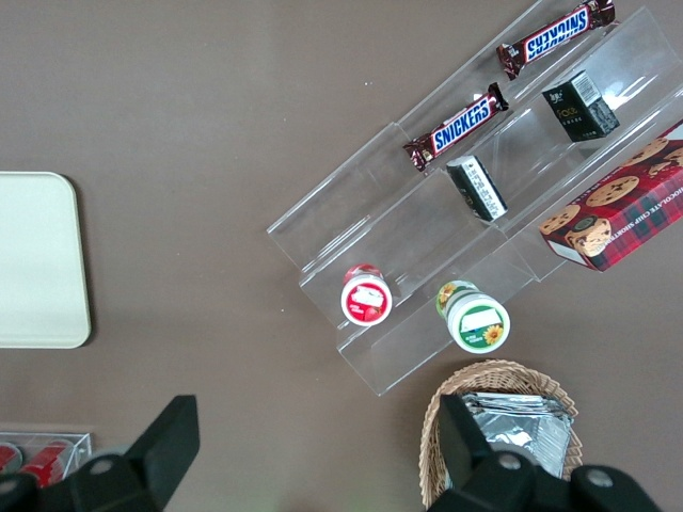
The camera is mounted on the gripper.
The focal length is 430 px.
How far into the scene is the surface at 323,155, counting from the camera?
approximately 572 millimetres
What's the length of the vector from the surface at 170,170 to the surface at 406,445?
approximately 532 millimetres
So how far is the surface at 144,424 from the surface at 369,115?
approximately 572 millimetres
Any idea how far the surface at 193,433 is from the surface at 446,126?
approximately 440 millimetres
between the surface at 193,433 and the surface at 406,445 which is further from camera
the surface at 406,445
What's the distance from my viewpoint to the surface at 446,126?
approximately 490 millimetres
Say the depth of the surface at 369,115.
approximately 563 millimetres
